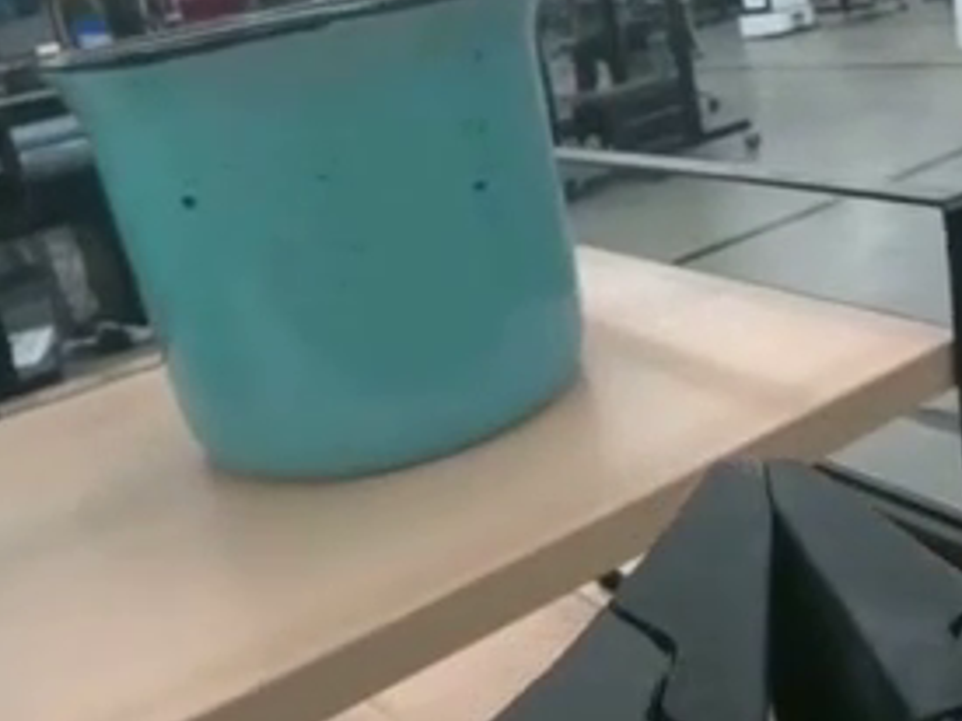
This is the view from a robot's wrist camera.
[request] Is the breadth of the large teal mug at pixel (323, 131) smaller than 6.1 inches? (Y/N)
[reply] Y
